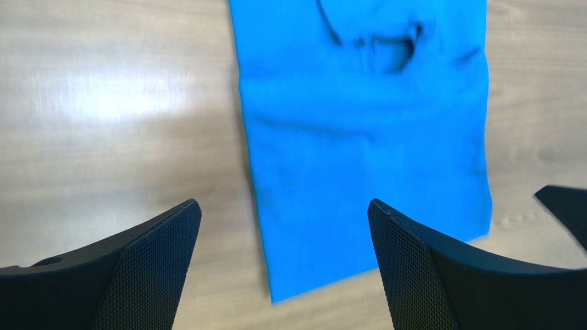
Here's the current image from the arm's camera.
Input: If the end effector travels 20 cm straight along where it's pointed, does it stop short of the shirt @ (365, 138)?
Output: no
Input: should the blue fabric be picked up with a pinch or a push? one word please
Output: pinch
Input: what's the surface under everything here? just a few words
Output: a shiny brown wood-look surface
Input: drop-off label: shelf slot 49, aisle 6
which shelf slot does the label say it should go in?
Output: shelf slot 49
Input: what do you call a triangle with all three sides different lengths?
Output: a triangle with three different side lengths is called a scalene triangle.
Input: By how much, and which way, is the shirt @ (365, 138) off to the side of the gripper? Round it.
Output: right 6 cm
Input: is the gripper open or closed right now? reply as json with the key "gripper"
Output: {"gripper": "open"}
